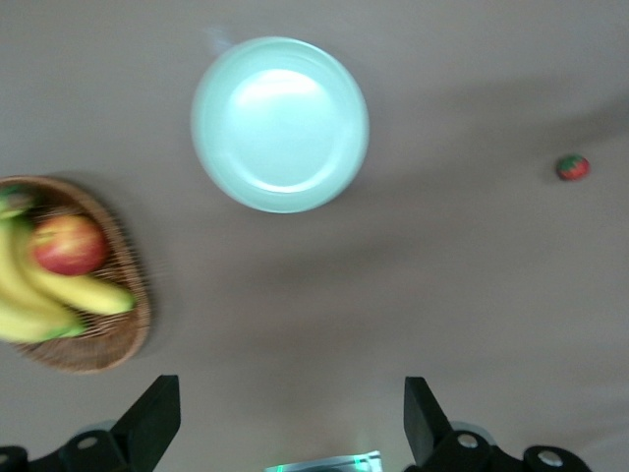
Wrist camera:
<question>Can you tell whether the mint-green plate is broader than 0.45 m? Write 1 for yes and 0 for no.</question>
<answer>0</answer>
<question>Can you estimate how far the mint-green plate @ (280,123) is from the red-yellow apple @ (68,244)? I need it in m. Just the number.</question>
<answer>0.291</answer>
<question>I need to know which is nearer the camera, the mint-green plate or the wicker basket.</question>
<answer>mint-green plate</answer>
